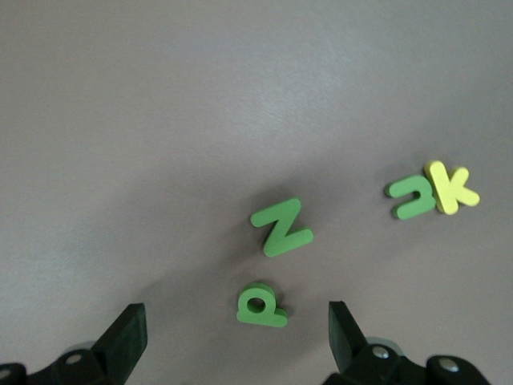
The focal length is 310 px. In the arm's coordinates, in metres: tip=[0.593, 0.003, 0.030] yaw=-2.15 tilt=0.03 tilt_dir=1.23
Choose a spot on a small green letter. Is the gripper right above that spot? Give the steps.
Small green letter: at (266, 314)
Spot straight below the gripper: (242, 280)
Gap right in the picture ≈ 0.015 m
Gap up in the picture ≈ -0.020 m
Picture right, in the arm's axes = (cos(yaw), sin(yaw)) = (cos(-2.15), sin(-2.15)) = (-0.547, -0.837)
Picture up, in the arm's axes = (-sin(yaw), cos(yaw)) = (0.837, -0.547)
Move = gap right × picture right + gap up × picture up = 0.015 × (-0.547, -0.837) + (-0.020) × (0.837, -0.547) = (-0.025, -0.002) m
Target = tip + move = (0.593, 0.003) + (-0.025, -0.002) = (0.568, 0.001) m
Distance to move = √((-0.025)² + (-0.002)²) = 0.025 m
Lined up (within 0.02 m)? 0.025 ≥ 0.02, so no
